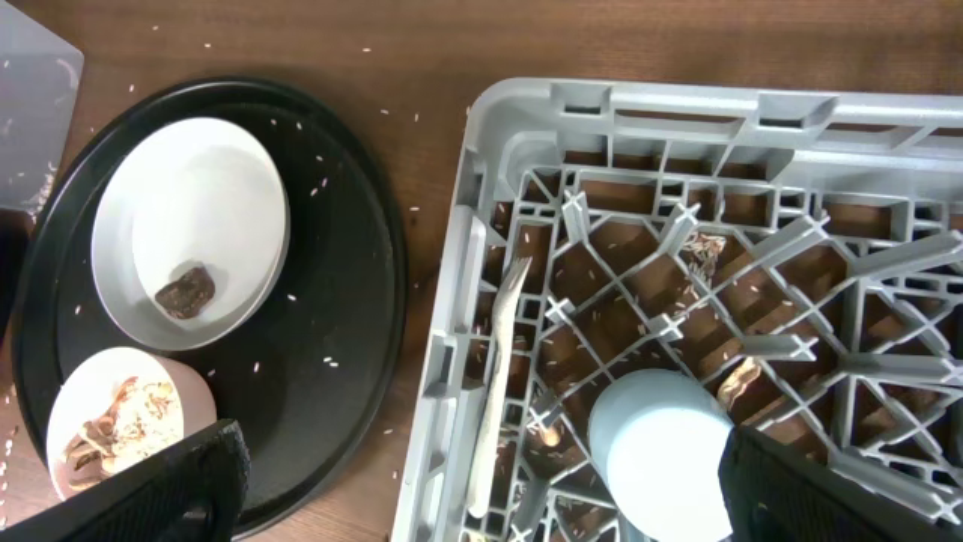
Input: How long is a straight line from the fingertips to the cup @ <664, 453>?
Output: About 13.7 cm from the cup @ <664, 453>.
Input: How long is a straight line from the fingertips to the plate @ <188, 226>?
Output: About 40.0 cm from the plate @ <188, 226>.
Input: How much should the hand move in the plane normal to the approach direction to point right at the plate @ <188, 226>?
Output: It's 24.3 cm left and 6.5 cm down in the gripper's frame.
